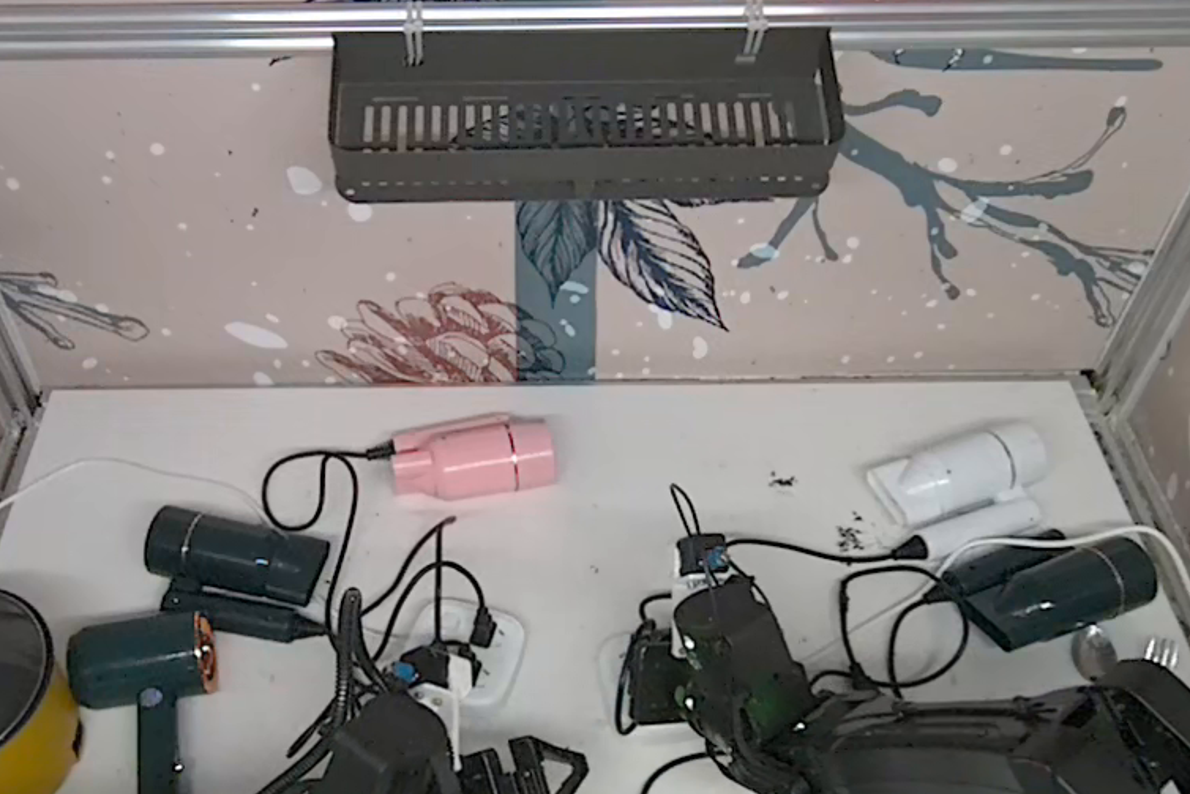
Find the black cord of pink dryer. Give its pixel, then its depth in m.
(376, 453), 1.144 m
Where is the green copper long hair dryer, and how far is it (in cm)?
(150, 662), 94.4 cm
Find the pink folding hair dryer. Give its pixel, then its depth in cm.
(477, 455), 109.8 cm
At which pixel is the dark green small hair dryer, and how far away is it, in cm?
(251, 583), 103.6 cm
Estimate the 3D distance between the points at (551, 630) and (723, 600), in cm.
28.4
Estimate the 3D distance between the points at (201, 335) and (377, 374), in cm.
19.3
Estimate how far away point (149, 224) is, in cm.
110.5
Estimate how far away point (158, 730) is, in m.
0.94
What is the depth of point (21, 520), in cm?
113.7
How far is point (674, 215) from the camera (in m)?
1.13
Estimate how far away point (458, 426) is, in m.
1.16
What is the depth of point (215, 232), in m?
1.12
